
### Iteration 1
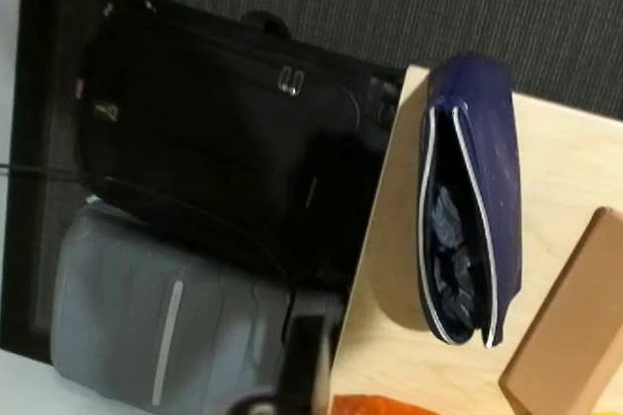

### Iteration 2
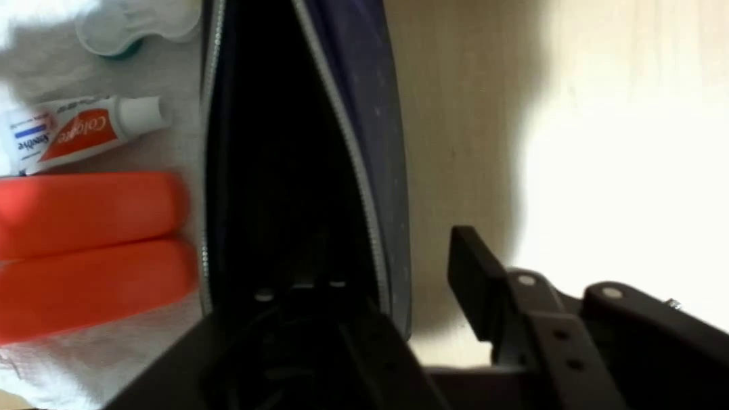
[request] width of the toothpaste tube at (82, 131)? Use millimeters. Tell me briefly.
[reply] About 32mm.
